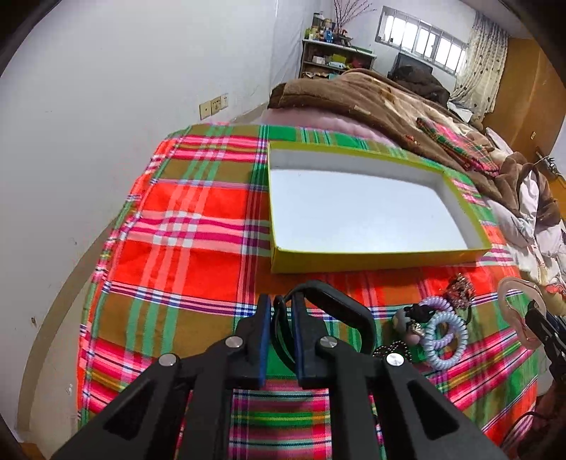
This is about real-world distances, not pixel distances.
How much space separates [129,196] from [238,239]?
15.5 centimetres

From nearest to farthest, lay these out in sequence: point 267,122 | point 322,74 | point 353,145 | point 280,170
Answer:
point 280,170, point 353,145, point 267,122, point 322,74

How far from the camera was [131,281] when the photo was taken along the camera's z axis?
15.1cm

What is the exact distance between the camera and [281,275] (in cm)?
17.4

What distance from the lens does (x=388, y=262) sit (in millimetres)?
170

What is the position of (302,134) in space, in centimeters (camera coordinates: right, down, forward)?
(3.7, -17.4, 31.5)

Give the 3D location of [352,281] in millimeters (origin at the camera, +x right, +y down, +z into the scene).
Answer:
(62, 32, 177)

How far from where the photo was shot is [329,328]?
0.497 ft

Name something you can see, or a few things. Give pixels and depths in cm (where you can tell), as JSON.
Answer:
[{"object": "open yellow box", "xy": [371, 257], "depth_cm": 15.9}, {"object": "white wall", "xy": [106, 106]}, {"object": "black bangle", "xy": [354, 311]}]

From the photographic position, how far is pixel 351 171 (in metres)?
0.267

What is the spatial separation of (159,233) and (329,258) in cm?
15.2

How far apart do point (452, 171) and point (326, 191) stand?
0.349 m

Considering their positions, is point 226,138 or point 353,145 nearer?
point 226,138

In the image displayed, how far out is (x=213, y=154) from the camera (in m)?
0.264

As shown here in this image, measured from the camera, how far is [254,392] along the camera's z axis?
12.0 centimetres

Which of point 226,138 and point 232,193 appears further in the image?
point 226,138

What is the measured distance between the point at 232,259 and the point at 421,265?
183 millimetres

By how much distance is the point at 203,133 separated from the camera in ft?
0.966
